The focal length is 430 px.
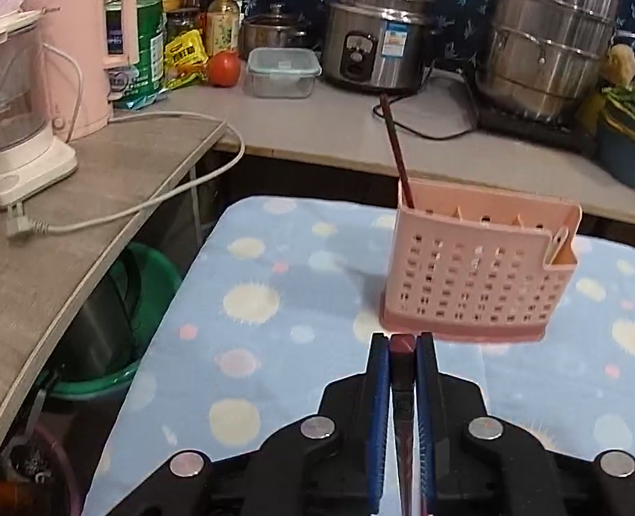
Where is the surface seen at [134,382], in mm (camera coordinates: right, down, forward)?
(-180, 119, 374)

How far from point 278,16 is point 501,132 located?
641 mm

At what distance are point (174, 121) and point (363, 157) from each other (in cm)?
32.0

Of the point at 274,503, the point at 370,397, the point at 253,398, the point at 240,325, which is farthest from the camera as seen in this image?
the point at 240,325

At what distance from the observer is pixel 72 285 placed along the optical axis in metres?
0.366

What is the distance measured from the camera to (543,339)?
420 millimetres

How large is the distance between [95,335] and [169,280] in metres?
0.181

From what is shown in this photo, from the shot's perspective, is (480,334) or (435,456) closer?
(435,456)

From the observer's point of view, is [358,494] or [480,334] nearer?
[358,494]

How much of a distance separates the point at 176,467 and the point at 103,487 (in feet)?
1.020

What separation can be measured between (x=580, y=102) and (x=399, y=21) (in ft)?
1.384

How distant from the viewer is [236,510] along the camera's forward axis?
0.068 m

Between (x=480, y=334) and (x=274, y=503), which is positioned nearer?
(x=274, y=503)

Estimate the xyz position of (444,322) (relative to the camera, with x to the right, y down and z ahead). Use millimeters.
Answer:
(128, 67, 417)

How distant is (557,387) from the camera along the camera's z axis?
37.0cm

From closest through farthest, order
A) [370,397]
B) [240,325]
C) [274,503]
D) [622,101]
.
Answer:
[274,503], [370,397], [240,325], [622,101]

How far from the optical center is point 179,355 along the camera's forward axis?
402 mm

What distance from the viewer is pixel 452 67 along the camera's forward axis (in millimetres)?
1094

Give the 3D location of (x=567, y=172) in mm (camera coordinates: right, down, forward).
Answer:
(468, -161, 697)

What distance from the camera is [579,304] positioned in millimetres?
463

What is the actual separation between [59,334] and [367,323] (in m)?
0.311

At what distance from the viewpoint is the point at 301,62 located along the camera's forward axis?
82.6 centimetres

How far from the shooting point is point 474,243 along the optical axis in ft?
1.147
